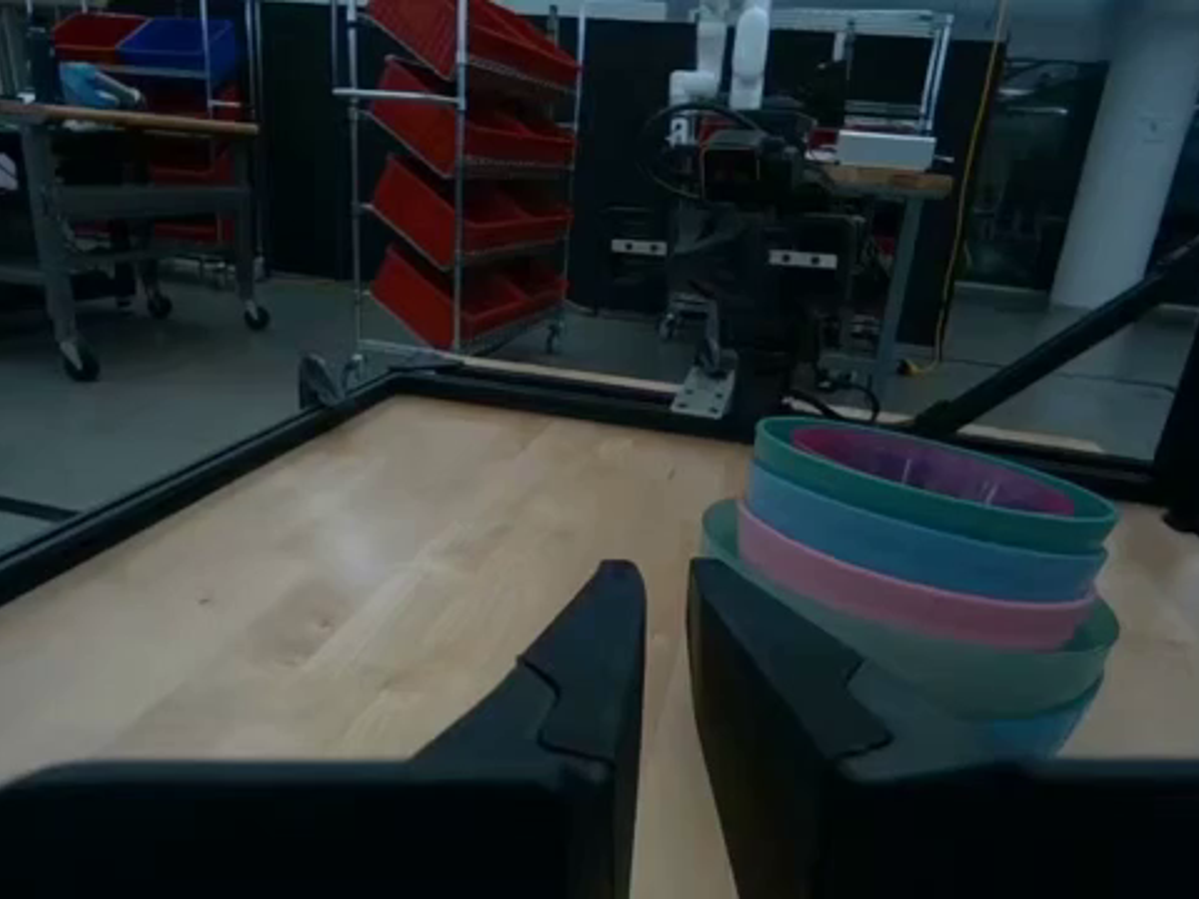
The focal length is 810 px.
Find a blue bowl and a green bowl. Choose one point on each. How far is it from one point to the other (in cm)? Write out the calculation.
Blue bowl: pixel (930, 558), depth ≈ 28.3 cm
Green bowl: pixel (985, 682), depth ≈ 28.4 cm
Offset across the image ≈ 4.9 cm
Depth offset = 28.4 - 28.3 = 0.1 cm
Total distance = √(offset across the image² + depth offset²) = √(4.9² + 0.1²) = 4.9 cm
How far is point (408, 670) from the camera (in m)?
0.400
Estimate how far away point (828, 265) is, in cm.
57.6
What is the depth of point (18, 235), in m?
3.342
